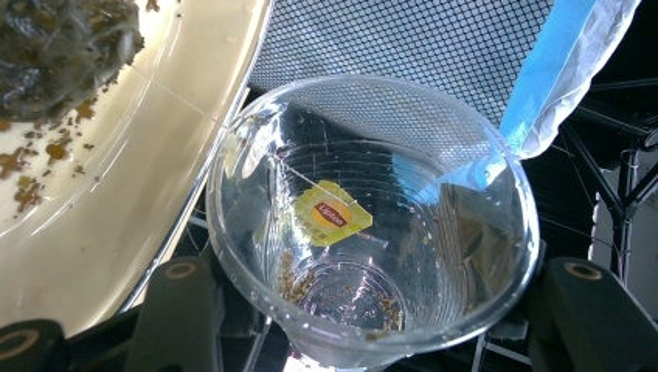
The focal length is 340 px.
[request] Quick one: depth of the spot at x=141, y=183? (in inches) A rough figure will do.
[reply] around 4 in
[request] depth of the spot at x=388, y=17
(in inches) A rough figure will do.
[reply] around 8 in
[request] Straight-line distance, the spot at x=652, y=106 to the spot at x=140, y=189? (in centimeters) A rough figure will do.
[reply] around 148 cm
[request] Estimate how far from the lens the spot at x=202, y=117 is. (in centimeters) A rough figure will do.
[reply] around 11 cm
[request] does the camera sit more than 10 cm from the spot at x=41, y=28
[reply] no
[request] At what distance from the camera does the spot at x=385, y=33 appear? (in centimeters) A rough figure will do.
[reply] around 20 cm
